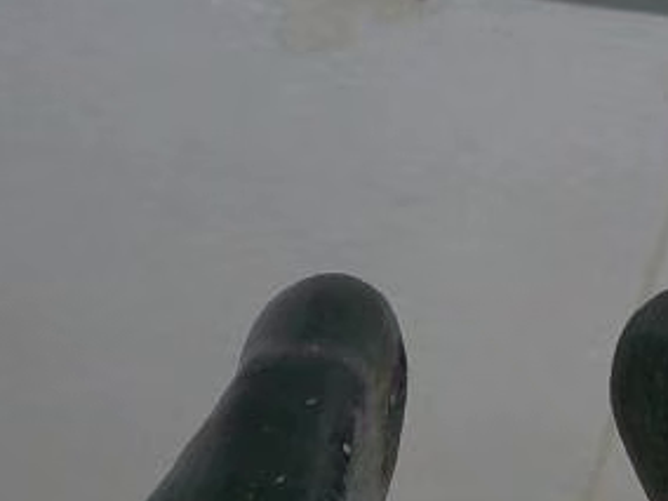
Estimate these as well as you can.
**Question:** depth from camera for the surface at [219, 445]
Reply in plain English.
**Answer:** The distance between the lens and the surface at [219, 445] is 6.9 cm.

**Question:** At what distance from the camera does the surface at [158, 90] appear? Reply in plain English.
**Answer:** From the lens, the surface at [158, 90] is about 46.9 cm away.

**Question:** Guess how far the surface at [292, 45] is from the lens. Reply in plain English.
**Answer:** The distance between the lens and the surface at [292, 45] is 46.7 cm.

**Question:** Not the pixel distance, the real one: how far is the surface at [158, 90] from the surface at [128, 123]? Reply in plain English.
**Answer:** Between the surface at [158, 90] and the surface at [128, 123], the distance is 2.2 cm.

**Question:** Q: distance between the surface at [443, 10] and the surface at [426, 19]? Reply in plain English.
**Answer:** The distance of the surface at [443, 10] from the surface at [426, 19] is about 0.9 cm.

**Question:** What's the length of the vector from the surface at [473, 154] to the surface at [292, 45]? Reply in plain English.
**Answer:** The vector from the surface at [473, 154] to the surface at [292, 45] has a length of 11.5 cm.

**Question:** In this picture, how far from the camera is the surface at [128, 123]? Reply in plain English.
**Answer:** The estimated depth of the surface at [128, 123] from the camera is 47.6 cm.

